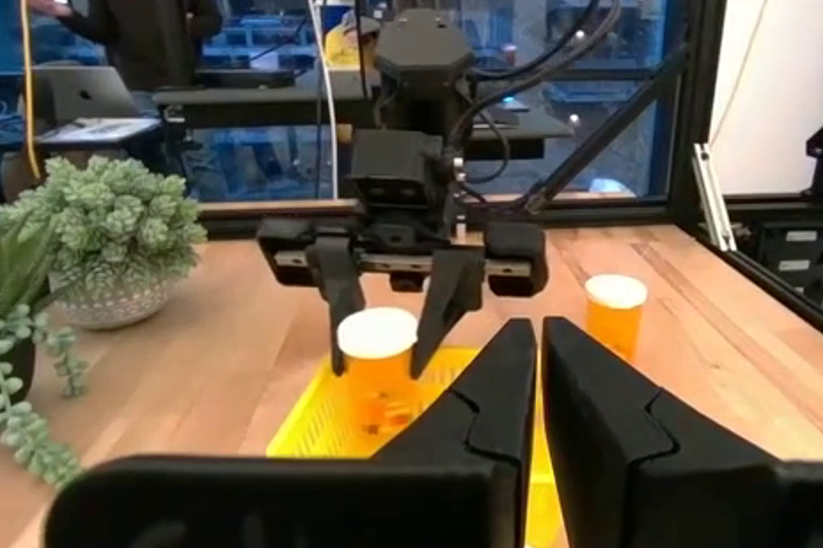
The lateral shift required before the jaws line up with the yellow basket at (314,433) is 9.8 centimetres to the left.
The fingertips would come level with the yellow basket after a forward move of 14.7 centimetres.
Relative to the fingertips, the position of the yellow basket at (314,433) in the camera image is lower.
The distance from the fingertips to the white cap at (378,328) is 23.2 centimetres.
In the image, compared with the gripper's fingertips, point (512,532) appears lower.
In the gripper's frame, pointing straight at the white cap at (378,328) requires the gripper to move down.
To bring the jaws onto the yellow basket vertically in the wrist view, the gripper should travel 13.7 centimetres down.
